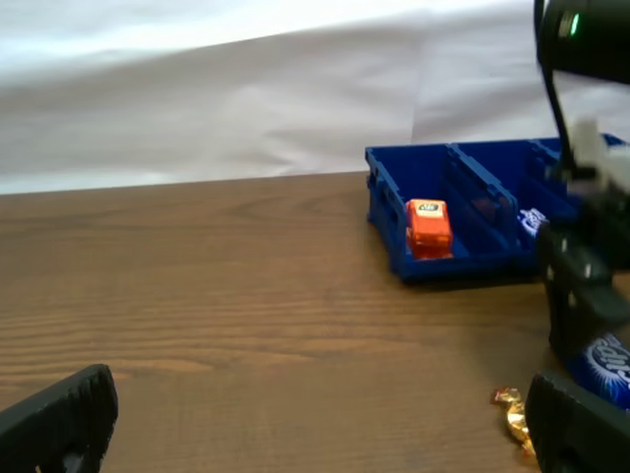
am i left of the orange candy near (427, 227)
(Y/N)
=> Y
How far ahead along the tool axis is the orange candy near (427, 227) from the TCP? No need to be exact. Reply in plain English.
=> Projected onto the approach axis, the distance from the fingertips to the orange candy near (427, 227) comes to 30 cm.
